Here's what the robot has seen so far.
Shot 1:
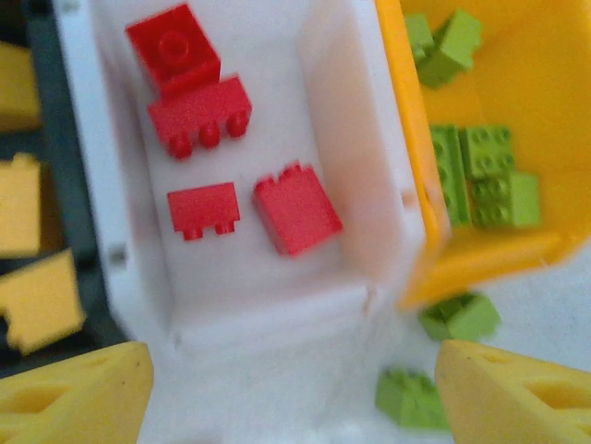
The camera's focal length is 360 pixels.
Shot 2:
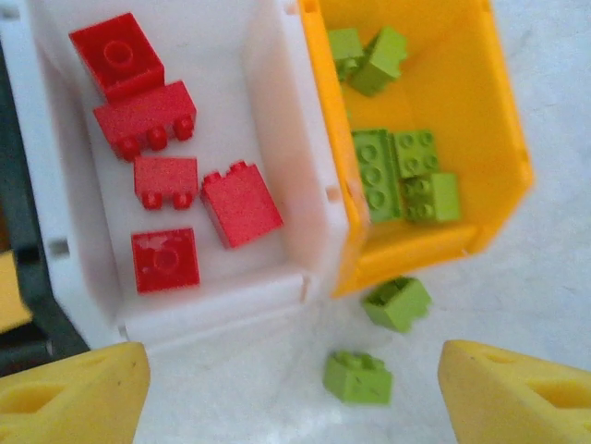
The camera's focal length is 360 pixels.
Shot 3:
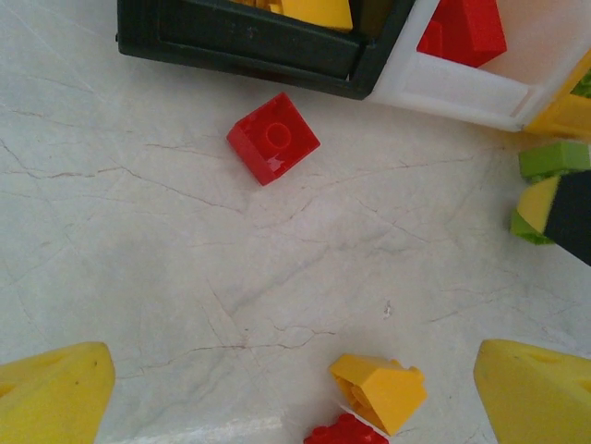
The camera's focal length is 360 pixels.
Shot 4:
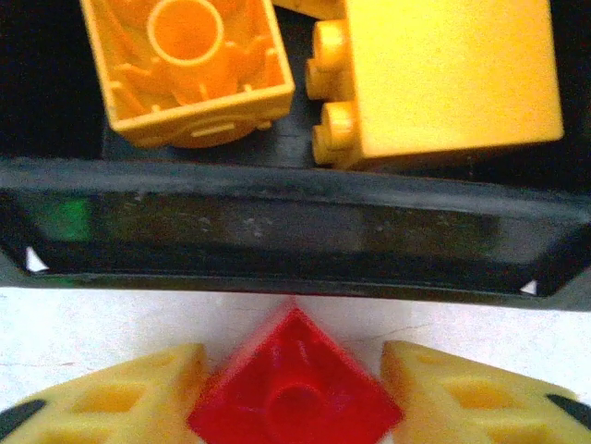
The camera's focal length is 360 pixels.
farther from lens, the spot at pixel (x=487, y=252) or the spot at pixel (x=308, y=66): The spot at pixel (x=308, y=66).
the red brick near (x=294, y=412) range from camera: 0.074 m.
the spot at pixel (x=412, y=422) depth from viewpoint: 0.072 m.
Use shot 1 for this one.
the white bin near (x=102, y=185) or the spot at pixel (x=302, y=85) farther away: The spot at pixel (x=302, y=85).
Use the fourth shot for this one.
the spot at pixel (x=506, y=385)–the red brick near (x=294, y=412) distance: 0.041 m.
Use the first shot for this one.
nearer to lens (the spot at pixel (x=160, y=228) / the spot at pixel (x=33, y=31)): The spot at pixel (x=33, y=31).
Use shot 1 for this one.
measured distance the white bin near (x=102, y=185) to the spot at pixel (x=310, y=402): 0.166 m.
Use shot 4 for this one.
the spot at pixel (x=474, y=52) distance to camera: 0.065 m.
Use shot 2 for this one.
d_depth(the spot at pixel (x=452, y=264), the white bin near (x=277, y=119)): 0.078 m.
